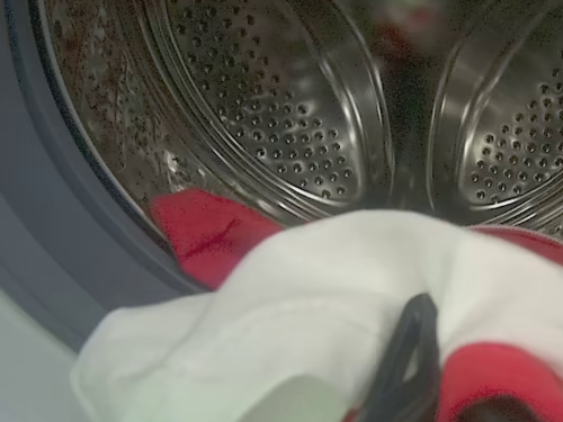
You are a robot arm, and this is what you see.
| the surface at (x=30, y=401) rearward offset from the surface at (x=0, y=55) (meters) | 0.05 |
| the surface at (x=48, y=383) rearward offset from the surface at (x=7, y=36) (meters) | 0.04 |
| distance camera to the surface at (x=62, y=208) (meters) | 0.26 |
